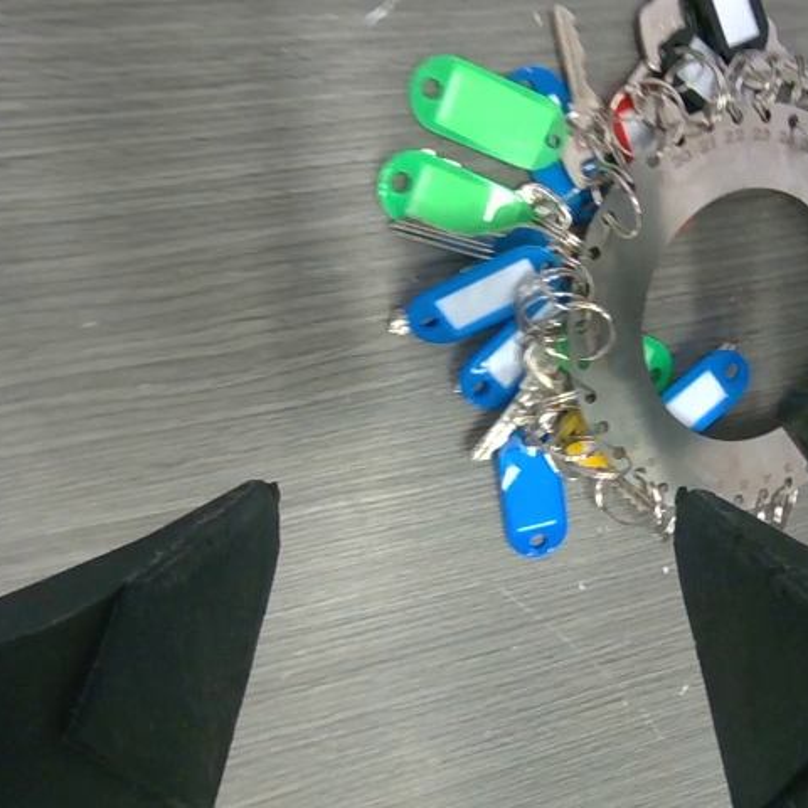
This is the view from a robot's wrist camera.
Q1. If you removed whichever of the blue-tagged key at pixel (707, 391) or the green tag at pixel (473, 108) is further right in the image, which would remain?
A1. The green tag

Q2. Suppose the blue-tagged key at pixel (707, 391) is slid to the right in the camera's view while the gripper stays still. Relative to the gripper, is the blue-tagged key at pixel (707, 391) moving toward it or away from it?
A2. Away from it

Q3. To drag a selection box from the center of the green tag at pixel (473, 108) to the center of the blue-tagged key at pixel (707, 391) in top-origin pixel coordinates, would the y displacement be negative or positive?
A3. Positive

